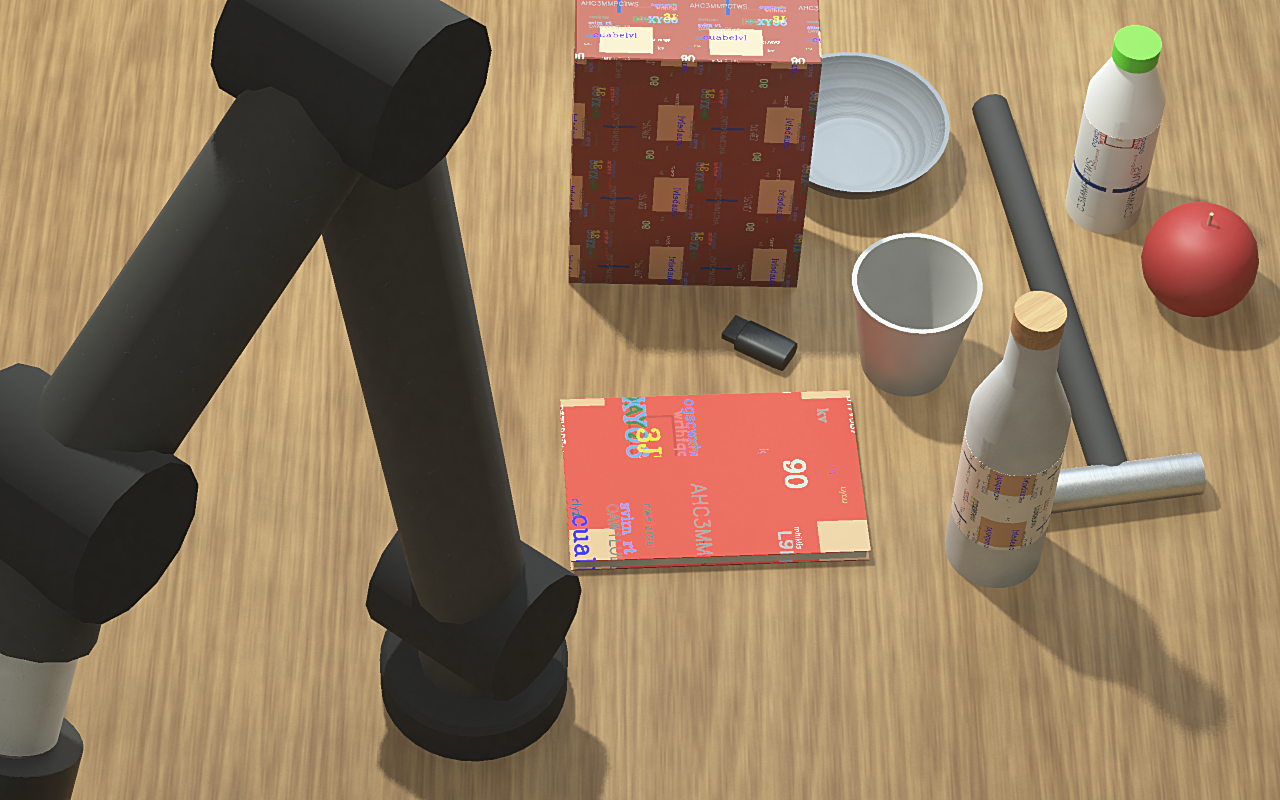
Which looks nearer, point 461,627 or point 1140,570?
point 461,627

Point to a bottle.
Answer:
(1118, 135)

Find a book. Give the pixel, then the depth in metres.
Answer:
(712,480), 2.148 metres

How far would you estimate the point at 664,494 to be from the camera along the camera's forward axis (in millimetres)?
2140

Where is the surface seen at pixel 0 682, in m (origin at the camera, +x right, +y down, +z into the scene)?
(-0.291, 0.129, 1.571)

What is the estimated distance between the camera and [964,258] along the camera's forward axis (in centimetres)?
217.8

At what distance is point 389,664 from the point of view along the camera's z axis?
2.03m

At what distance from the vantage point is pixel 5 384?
1550mm

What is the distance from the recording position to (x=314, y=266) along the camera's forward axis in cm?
225.7

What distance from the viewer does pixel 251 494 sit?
2141 millimetres

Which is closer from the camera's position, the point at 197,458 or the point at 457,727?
the point at 457,727

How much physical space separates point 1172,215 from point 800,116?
27.0 centimetres

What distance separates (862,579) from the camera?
2.12 metres

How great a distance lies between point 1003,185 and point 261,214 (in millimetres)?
885

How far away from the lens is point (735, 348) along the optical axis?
2.22 metres

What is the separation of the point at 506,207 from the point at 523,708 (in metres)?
0.42

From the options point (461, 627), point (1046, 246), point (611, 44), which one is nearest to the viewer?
point (461, 627)

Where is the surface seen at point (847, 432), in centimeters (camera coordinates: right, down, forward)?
(13.1, 2.0, 217.5)

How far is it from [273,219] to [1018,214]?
865 mm
